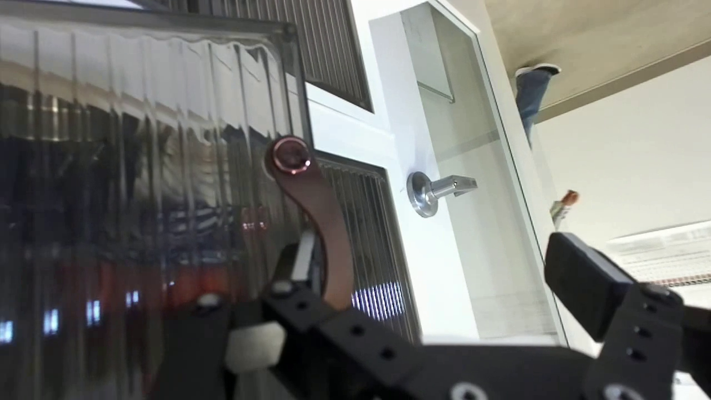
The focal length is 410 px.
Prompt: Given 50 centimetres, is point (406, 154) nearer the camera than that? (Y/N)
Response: N

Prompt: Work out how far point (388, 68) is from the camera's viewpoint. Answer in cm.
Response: About 81.4 centimetres

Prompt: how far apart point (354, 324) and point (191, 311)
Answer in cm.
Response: About 4.3 centimetres

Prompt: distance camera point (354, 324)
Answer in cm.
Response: About 9.3 centimetres

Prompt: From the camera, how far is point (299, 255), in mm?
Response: About 135 millimetres

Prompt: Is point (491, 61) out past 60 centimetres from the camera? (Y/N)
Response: Y

